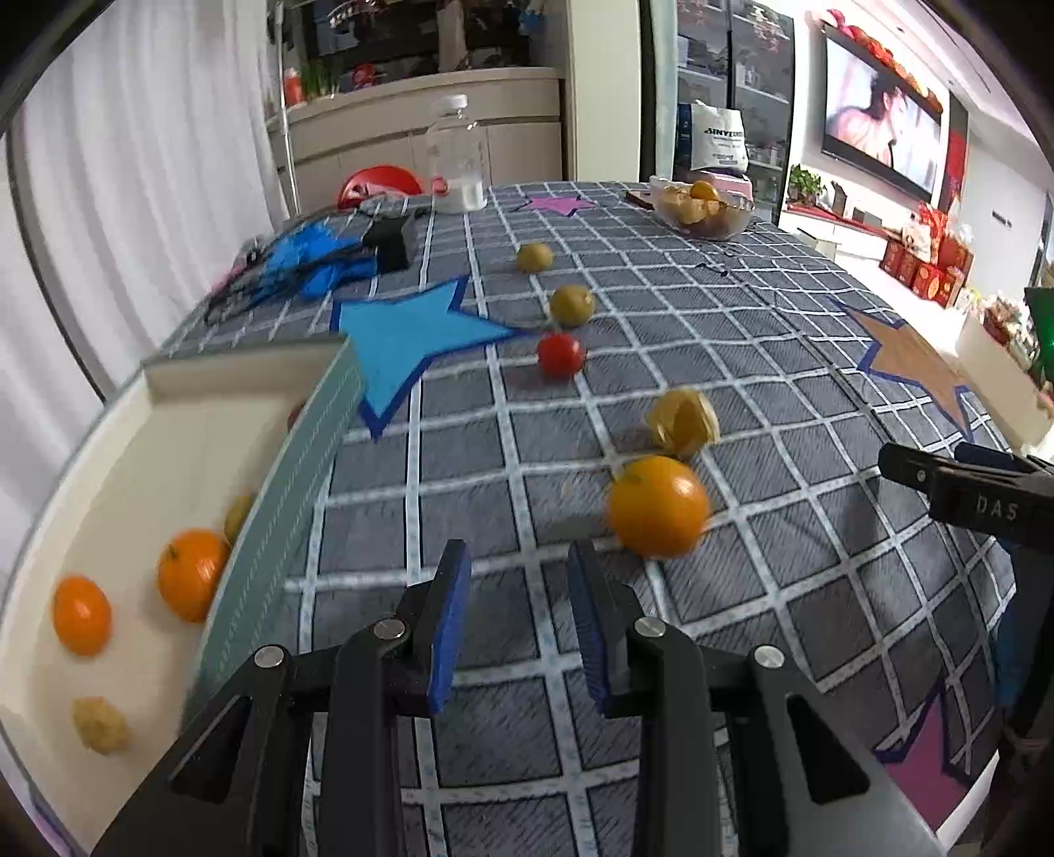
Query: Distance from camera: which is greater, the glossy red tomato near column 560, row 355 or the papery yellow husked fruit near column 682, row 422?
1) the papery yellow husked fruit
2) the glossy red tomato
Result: 2
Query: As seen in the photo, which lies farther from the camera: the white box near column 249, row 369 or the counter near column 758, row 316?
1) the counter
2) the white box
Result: 1
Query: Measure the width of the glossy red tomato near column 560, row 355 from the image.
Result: 1.0 in
